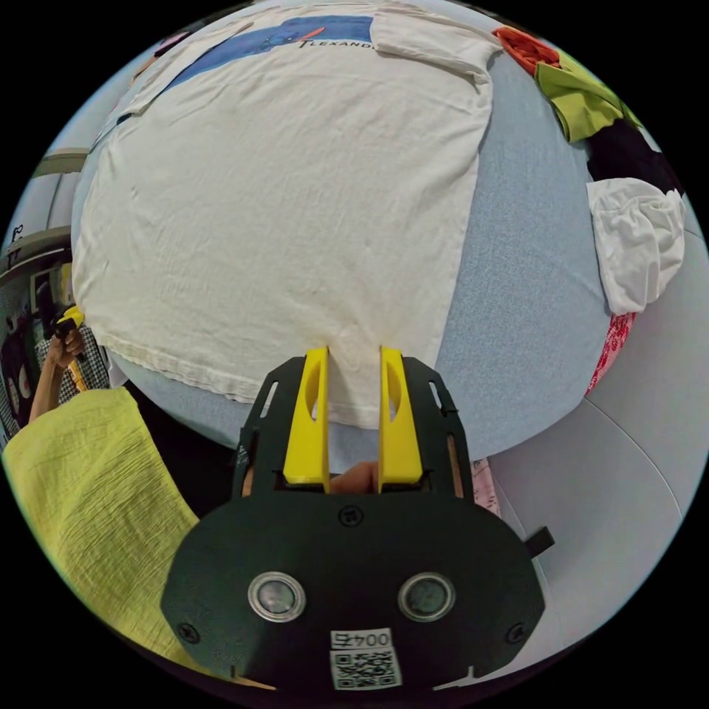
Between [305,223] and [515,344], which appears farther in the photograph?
[515,344]

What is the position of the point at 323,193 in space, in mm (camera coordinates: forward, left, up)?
(138, 28, 138)

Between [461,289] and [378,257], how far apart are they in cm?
8.4

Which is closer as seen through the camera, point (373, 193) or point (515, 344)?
point (373, 193)

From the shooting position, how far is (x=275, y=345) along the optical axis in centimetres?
18.8

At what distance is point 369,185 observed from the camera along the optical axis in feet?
0.447

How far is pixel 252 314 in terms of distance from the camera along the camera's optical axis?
17.6 cm

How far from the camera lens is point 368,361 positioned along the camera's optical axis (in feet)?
0.645

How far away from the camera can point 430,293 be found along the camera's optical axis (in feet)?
0.566

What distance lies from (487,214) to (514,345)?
0.144m

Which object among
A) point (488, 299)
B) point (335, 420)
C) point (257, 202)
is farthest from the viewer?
point (335, 420)

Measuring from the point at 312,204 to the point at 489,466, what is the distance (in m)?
1.144

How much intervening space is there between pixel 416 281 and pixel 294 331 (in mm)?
118

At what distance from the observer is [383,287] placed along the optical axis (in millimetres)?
171

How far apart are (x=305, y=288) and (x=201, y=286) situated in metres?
0.109

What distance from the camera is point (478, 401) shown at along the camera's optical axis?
222 mm

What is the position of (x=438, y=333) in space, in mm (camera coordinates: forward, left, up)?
(186, -77, 24)

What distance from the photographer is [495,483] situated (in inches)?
28.99

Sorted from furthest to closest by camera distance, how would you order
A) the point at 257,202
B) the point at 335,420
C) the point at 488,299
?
1. the point at 335,420
2. the point at 488,299
3. the point at 257,202

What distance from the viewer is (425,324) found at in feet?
0.601

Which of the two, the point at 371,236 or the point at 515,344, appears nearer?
the point at 371,236

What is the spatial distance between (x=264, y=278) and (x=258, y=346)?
6.5 cm

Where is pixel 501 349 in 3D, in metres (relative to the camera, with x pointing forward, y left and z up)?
(0.197, -0.161, 0.010)
